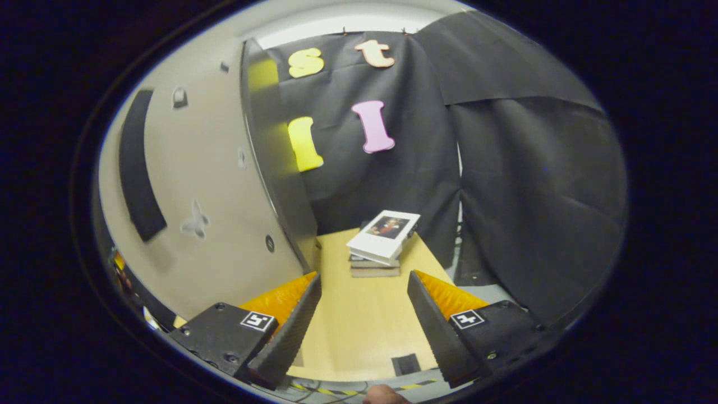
**Tell me how far into the scene the point at [508, 221] sits, measured from the camera.**
65.5 cm

**In this picture, how far from the camera is the point at [495, 173]?**
66.8 cm

**What's nearer the camera in this picture, the point at [479, 215] or the point at [399, 273]?**
The point at [399, 273]

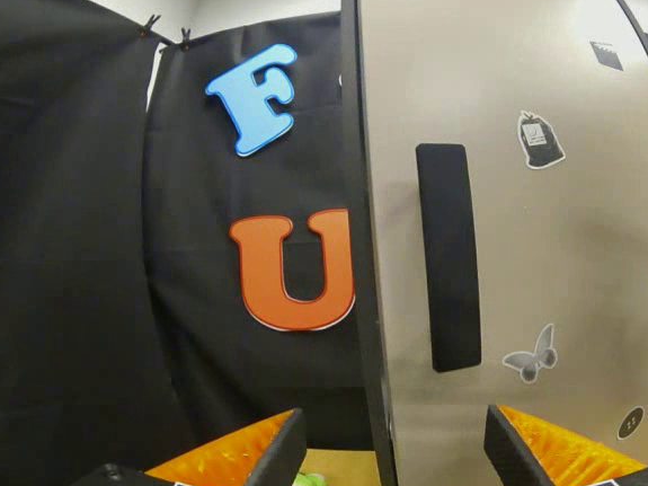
**Tell me how far into the scene the point at [239, 177] sits, measured from the camera.**
83.8 cm

**In this picture, how far from the camera is the point at [338, 355]?**
73.8 cm

**What's nearer the camera in this picture, the point at [494, 229] or the point at [116, 376]?**
The point at [494, 229]

